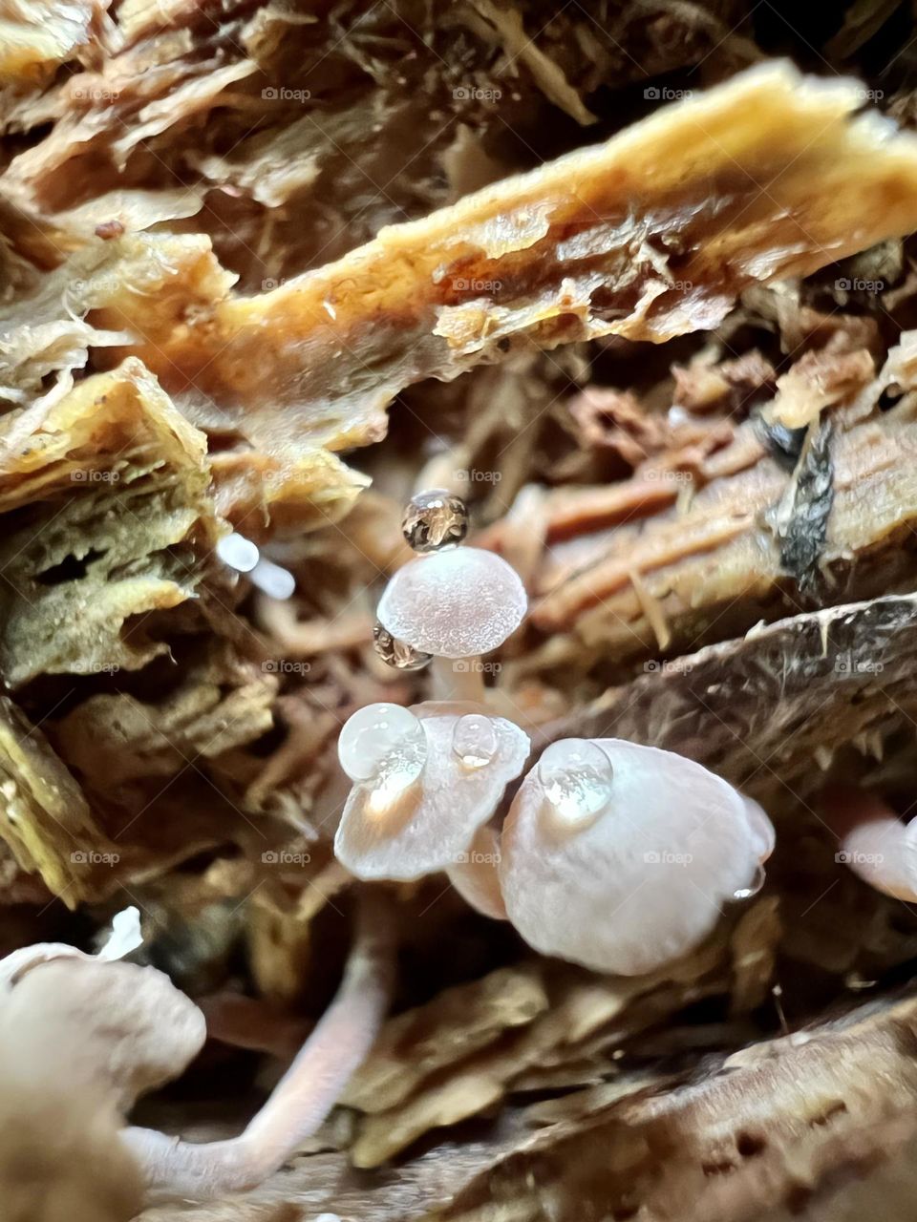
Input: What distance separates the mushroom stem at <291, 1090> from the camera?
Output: 29 millimeters
